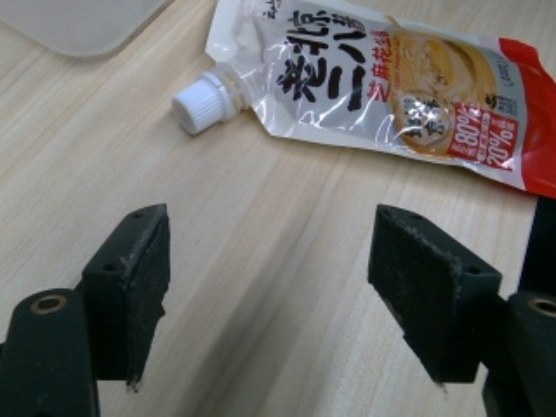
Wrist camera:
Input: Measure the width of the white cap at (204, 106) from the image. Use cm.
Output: ~2.3 cm
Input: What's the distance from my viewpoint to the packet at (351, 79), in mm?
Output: ~156 mm
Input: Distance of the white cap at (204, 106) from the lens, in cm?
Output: ~14.8 cm
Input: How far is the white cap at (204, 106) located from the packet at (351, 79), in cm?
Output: ~6.3 cm
